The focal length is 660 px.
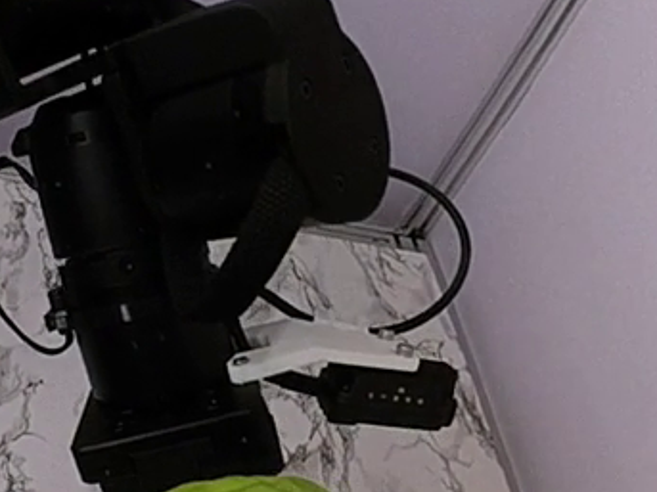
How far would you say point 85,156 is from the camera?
0.201 m

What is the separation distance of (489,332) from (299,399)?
0.276 metres

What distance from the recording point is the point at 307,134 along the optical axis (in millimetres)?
165

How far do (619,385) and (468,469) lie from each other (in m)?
0.180

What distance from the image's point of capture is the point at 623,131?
0.650 meters

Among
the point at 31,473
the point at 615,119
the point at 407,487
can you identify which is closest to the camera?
the point at 31,473

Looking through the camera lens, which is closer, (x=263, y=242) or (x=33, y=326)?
(x=263, y=242)

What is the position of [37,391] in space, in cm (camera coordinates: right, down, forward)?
(-24.7, 12.8, 51.9)

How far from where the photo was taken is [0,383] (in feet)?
1.664

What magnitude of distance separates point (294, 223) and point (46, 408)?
44.1cm

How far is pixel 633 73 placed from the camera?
64.5 centimetres

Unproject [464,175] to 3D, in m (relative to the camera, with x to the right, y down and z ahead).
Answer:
(0.186, -0.095, 0.887)

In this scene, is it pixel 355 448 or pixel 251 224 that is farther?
pixel 355 448

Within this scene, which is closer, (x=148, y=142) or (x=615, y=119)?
(x=148, y=142)

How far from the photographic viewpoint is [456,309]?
85.2cm

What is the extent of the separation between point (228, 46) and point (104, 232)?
0.079 meters

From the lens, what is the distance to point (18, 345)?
540 mm

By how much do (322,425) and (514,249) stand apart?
1.058 ft

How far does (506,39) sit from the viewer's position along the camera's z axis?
0.781 meters

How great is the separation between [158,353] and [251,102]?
0.097 metres

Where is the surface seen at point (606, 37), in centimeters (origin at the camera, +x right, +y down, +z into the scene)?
(32.2, -23.3, 68.7)

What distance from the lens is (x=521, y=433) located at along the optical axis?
708mm

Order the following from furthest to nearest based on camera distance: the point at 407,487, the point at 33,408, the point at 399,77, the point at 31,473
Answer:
the point at 399,77 → the point at 407,487 → the point at 33,408 → the point at 31,473
